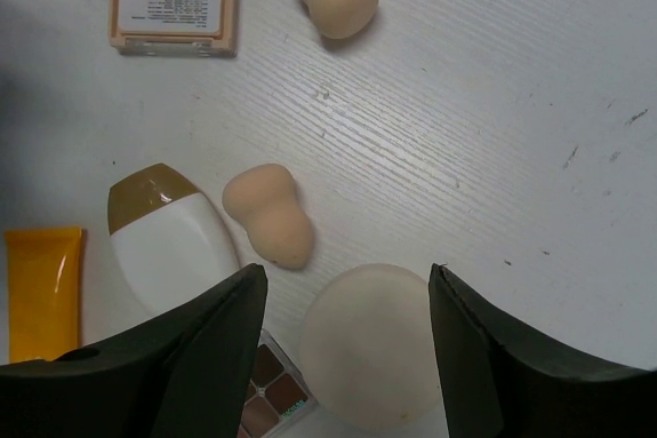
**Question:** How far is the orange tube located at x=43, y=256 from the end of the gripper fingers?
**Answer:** About 20.3 centimeters.

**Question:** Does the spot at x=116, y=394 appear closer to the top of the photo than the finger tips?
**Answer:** No.

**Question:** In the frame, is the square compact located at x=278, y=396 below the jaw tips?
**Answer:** Yes.

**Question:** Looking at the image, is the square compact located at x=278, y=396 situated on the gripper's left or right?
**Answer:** Left.

